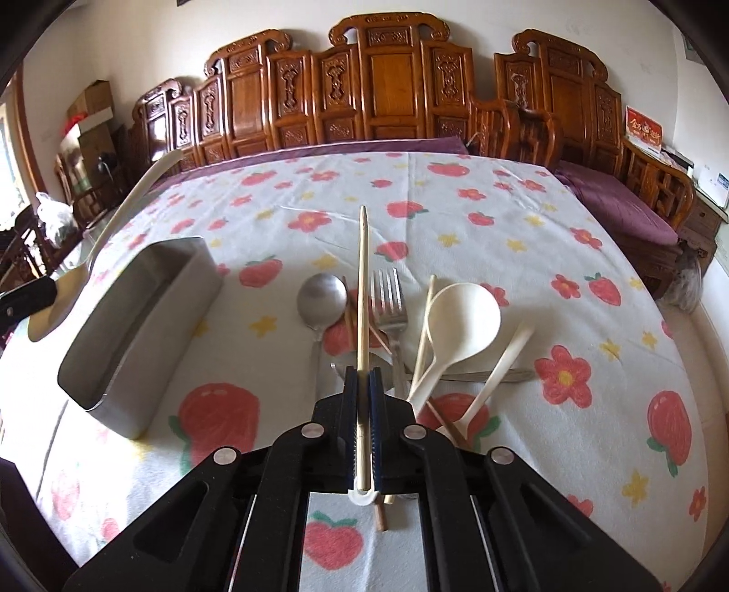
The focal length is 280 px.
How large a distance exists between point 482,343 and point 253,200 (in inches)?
16.56

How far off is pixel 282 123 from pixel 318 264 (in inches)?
46.30

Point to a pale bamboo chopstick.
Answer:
(362, 292)

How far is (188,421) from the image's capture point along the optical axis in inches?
6.77

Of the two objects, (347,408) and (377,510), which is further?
(377,510)

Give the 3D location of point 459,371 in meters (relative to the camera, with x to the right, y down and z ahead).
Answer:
(0.068, 0.045, 0.187)

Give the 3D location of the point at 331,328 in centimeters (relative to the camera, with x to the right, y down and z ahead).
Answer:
(-2.5, 1.7, 22.5)

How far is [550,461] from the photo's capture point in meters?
0.131

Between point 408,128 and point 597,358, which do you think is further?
point 408,128

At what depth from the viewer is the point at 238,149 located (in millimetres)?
1162

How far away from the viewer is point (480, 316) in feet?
0.617

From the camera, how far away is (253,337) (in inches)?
8.87

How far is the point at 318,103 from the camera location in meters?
0.996

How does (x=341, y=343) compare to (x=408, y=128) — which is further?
(x=408, y=128)

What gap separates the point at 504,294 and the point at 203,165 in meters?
1.614

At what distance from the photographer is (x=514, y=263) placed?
0.262m

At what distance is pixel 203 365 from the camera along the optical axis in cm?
20.8

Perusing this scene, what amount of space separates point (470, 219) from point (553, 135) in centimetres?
49.1
